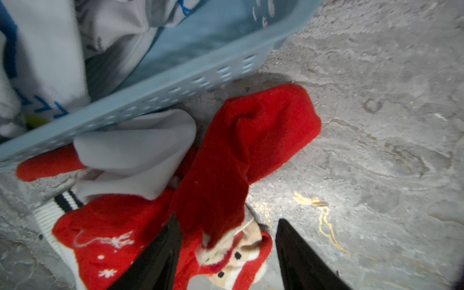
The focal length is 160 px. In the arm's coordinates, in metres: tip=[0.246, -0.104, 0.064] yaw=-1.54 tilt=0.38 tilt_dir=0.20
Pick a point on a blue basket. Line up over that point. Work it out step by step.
Blue basket: at (232, 28)
Spot straight below the gripper: (230, 218)
Gap right in the image ≈ 0.001 m
Gap up in the image ≈ 0.128 m
Image right, in the arm's axes = (cos(yaw), sin(yaw)) = (cos(-1.54), sin(-1.54)) = (0.031, -1.000)
Image up, in the arm's axes = (-sin(yaw), cos(yaw)) = (1.000, 0.031)
Move = gap right × image right + gap up × image up = 0.001 × (0.031, -1.000) + 0.128 × (1.000, 0.031) = (0.128, 0.003) m
New position = tip + move = (0.246, -0.104) + (0.128, 0.003) = (0.374, -0.101) m
Distance to move = √(0.128² + 0.003²) = 0.128 m
Lined up already (within 0.02 m)? 0.128 ≥ 0.02, so no
